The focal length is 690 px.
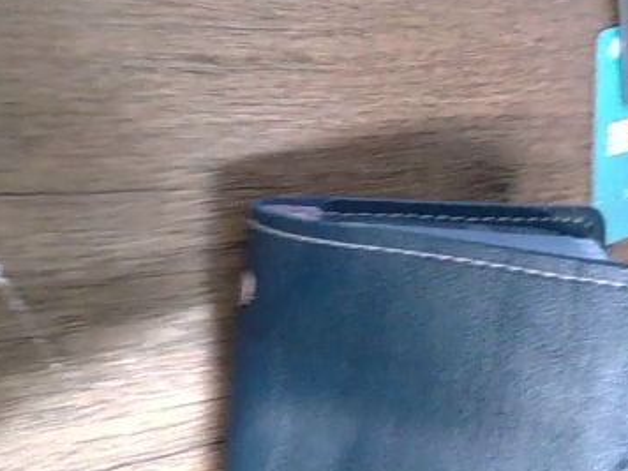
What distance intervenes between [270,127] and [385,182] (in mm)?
29

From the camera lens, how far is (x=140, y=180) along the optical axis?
0.391ft

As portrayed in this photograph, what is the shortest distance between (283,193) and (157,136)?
27 millimetres

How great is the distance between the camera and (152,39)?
116mm

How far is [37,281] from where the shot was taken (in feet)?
0.374

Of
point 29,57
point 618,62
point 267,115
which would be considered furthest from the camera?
point 618,62

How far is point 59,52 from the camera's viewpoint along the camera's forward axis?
0.358 ft

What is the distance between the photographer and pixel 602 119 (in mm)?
171

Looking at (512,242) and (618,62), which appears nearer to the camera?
(512,242)

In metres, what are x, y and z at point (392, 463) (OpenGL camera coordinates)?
(0.014, -0.042, -0.124)

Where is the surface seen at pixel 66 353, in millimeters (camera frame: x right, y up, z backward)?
(-43, -21, -119)

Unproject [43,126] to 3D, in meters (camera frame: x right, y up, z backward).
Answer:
(-0.043, 0.017, -0.110)

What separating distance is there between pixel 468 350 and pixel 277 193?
0.046 meters

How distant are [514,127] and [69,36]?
3.80 inches

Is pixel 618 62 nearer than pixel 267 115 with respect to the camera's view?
No

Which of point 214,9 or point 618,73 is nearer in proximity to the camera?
point 214,9

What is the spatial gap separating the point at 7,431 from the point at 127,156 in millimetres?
52

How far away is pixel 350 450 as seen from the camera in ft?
0.408

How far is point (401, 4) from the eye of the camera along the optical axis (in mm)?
137

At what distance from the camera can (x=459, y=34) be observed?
146 millimetres

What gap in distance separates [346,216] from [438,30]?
0.152ft

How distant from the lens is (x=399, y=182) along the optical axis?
146mm

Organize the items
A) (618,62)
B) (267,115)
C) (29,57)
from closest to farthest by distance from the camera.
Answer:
(29,57), (267,115), (618,62)
